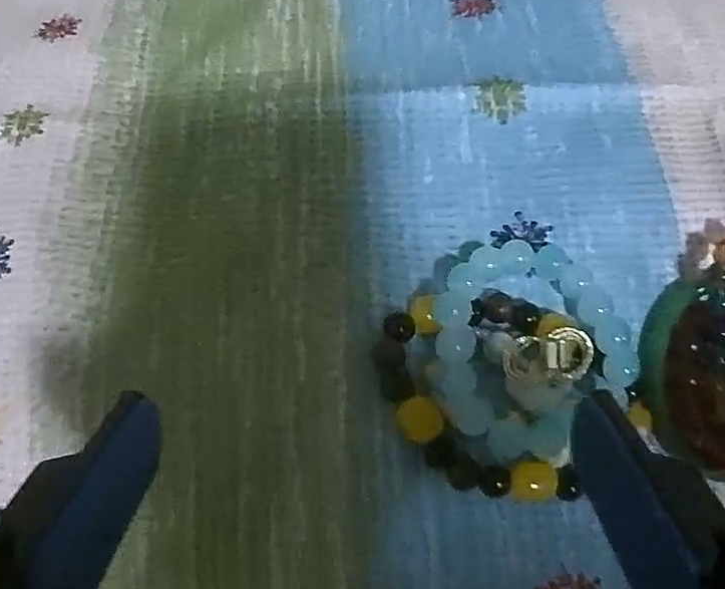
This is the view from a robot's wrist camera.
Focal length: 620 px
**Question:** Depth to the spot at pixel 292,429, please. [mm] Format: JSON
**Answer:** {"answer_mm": 177}

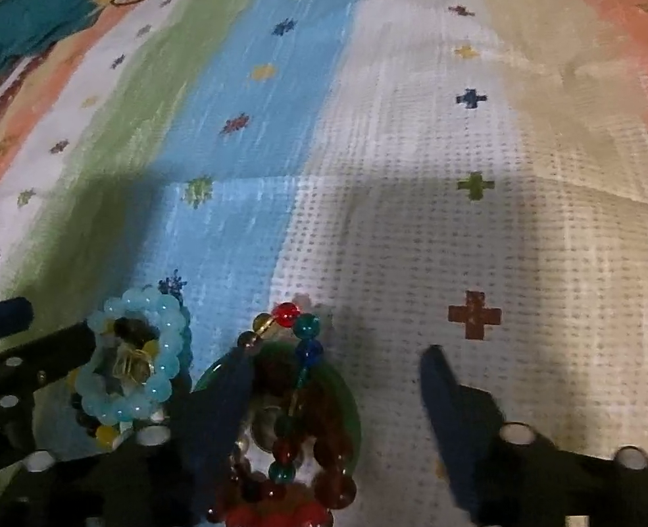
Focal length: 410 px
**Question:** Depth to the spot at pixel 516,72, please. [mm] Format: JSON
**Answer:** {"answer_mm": 200}

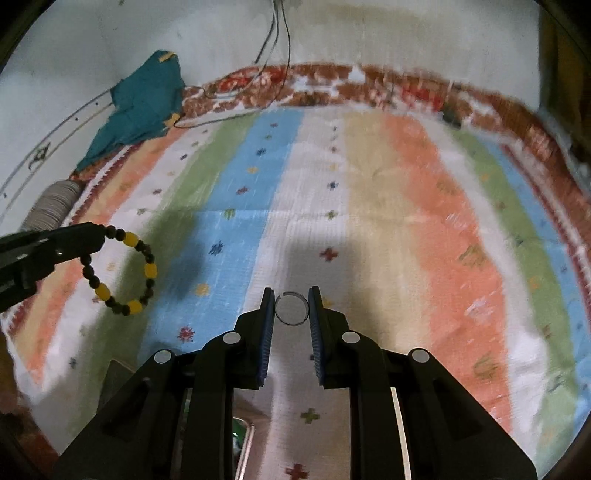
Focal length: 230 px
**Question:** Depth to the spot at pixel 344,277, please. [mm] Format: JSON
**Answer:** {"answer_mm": 235}

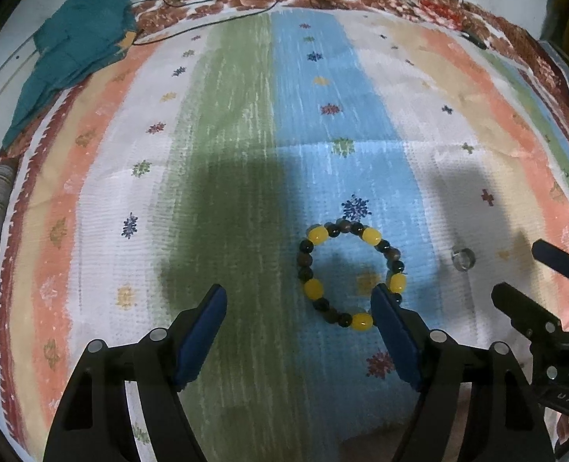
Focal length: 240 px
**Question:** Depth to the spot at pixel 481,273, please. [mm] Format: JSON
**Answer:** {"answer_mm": 148}

